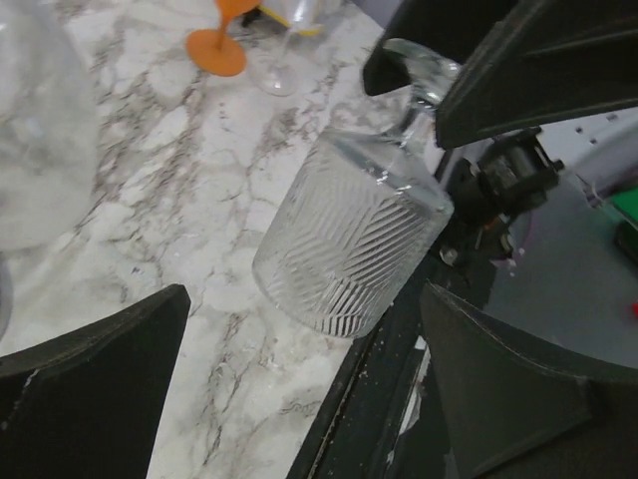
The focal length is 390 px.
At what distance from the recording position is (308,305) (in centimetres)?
16.4

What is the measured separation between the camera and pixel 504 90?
0.127 m

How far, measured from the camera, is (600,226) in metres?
0.715

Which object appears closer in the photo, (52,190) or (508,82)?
(508,82)

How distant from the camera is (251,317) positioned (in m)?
0.372

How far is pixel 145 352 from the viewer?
0.368 feet

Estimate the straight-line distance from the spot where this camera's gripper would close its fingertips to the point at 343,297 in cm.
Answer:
2.0

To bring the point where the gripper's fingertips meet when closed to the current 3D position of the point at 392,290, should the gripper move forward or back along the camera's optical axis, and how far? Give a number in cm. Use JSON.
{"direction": "forward", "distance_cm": 1.8}

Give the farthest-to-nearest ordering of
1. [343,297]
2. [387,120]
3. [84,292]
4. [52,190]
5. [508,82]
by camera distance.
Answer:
[387,120], [52,190], [84,292], [343,297], [508,82]

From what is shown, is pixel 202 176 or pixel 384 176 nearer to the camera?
pixel 384 176

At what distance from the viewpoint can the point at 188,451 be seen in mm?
306

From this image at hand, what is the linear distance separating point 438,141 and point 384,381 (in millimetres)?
323

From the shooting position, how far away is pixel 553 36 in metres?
0.120

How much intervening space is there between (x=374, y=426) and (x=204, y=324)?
19.1cm

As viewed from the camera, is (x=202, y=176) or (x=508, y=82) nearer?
(x=508, y=82)

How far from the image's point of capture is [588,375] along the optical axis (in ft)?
0.209

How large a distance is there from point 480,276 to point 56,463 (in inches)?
20.57

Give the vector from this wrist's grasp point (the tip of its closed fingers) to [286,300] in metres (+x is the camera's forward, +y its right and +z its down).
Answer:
(0.019, -0.009, 0.005)

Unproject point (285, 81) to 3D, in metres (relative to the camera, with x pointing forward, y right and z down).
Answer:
(0.519, -0.049, -0.217)

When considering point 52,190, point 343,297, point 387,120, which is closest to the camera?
point 343,297

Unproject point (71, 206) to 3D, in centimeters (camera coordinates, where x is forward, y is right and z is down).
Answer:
(34.2, -22.2, -3.4)

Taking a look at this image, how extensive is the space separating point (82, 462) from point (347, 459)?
320mm

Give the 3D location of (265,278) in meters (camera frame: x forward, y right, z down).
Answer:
(0.175, -0.025, 0.015)

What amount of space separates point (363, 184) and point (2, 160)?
35.1cm

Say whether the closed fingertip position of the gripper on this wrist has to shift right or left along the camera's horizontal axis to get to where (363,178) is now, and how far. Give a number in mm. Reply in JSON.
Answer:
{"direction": "right", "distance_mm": 22}

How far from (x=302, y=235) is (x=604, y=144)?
1.300 feet

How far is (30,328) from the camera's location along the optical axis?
294 millimetres
